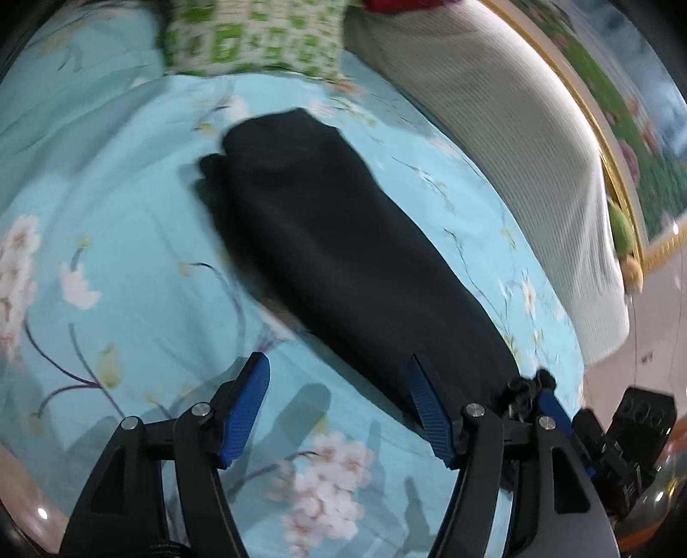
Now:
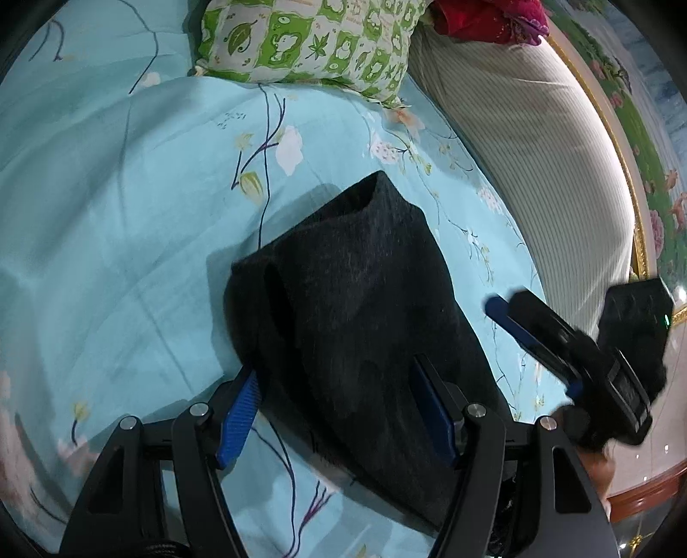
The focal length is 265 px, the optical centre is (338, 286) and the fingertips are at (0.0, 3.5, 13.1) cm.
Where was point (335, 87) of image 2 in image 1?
[278, 71]
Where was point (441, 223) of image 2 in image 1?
[386, 160]
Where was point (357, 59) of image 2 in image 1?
[289, 45]
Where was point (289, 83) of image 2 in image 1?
[239, 73]
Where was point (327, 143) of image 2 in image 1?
[265, 104]
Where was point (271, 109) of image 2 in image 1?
[220, 87]
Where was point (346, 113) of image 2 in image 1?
[284, 86]
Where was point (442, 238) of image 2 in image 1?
[386, 170]
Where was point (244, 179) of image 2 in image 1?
[202, 126]
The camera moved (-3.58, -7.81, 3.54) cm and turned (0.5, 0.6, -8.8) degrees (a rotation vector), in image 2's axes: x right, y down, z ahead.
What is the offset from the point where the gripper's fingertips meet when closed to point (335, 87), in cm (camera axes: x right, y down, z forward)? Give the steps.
Match in image 1: (278, 71)
Lens distortion: too large to triangulate
Depth ≈ 22.1 cm
Right of the camera ≈ -0.2 cm
Down from the camera ≈ -20.9 cm
From the fingertips = (right, down, depth) − fingertips = (-0.2, -20.9, 22.1) − (0.0, 3.5, 13.1) = (-0.2, -24.4, 9.0) cm
Between the fingers? no
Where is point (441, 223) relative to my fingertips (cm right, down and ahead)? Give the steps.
Match in image 1: (386, 160)
Lens distortion: too large to triangulate
Depth ≈ 27.8 cm
Right of the camera ≈ 11.7 cm
Down from the camera ≈ -7.2 cm
From the fingertips = (right, down, depth) − fingertips = (11.7, -7.2, 27.8) − (0.0, 3.5, 13.1) = (11.7, -10.7, 14.7) cm
Between the fingers? no
